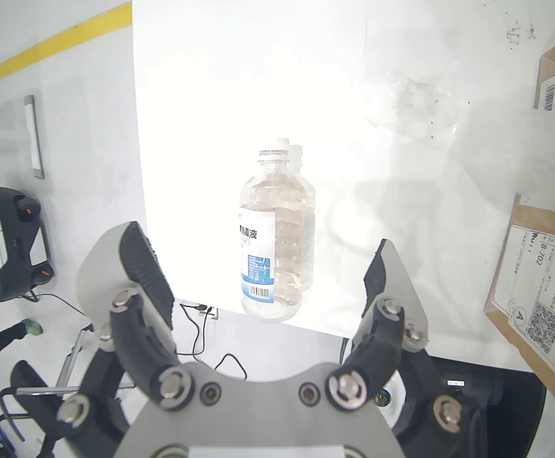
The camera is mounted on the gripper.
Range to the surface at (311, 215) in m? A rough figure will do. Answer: 0.26 meters
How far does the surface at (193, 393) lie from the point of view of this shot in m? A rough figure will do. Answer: 0.06 meters
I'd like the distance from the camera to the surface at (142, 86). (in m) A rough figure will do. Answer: 0.28 meters
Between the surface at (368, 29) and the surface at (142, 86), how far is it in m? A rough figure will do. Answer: 0.27 meters
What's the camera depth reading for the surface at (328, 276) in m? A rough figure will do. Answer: 0.27 meters
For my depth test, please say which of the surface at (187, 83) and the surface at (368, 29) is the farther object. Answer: The surface at (187, 83)
